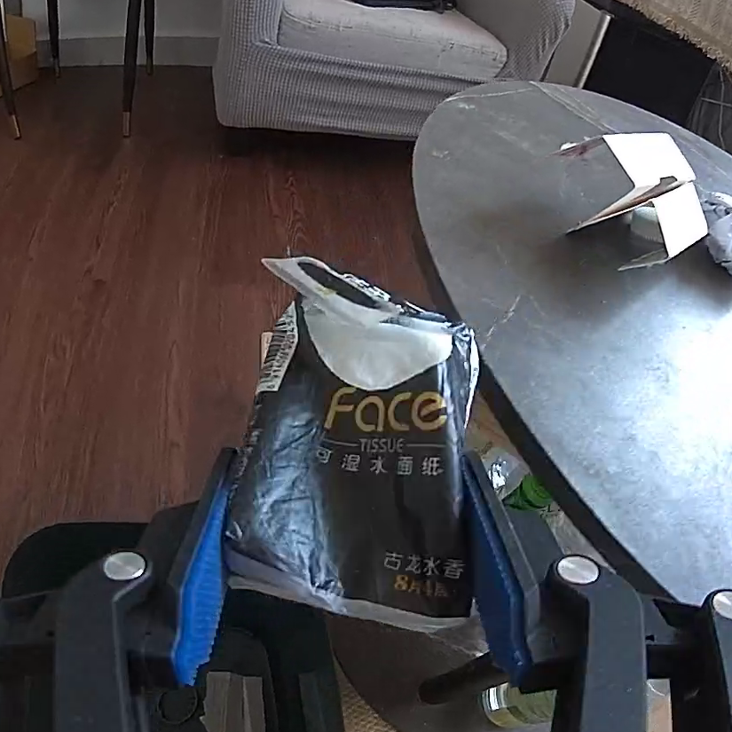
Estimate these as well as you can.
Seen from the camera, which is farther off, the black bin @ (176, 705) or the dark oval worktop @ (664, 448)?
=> The more distant is the black bin.
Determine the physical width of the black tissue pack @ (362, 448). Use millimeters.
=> My estimate is 45 mm.
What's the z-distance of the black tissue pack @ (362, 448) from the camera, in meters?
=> It's 0.109 m away.
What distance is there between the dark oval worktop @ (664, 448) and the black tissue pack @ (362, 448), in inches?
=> Best guess: 4.6 in.
